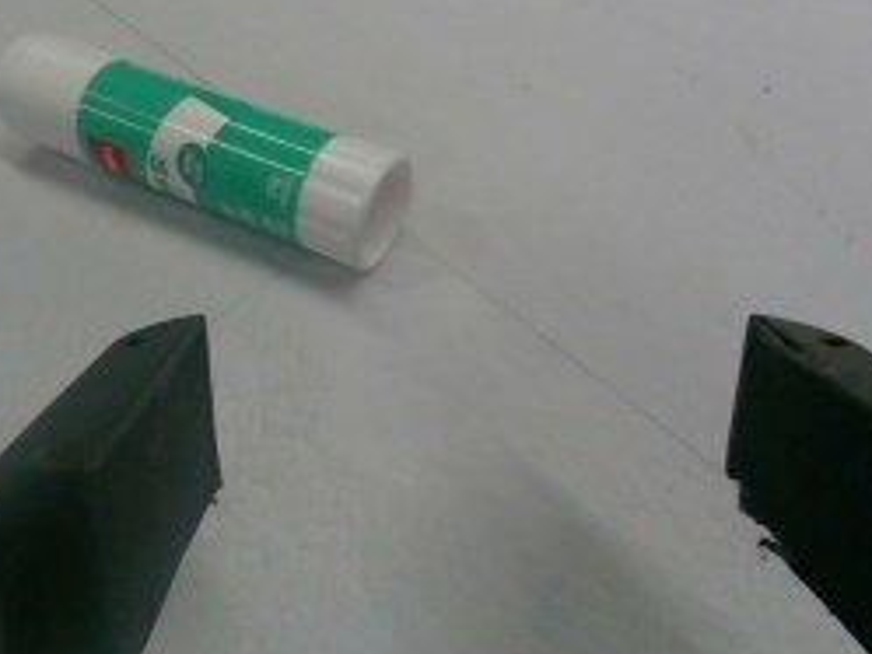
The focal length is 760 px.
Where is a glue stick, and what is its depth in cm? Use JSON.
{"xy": [309, 187], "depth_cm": 15.0}
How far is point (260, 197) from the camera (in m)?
0.154
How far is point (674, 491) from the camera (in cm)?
13.7
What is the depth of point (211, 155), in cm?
15.5
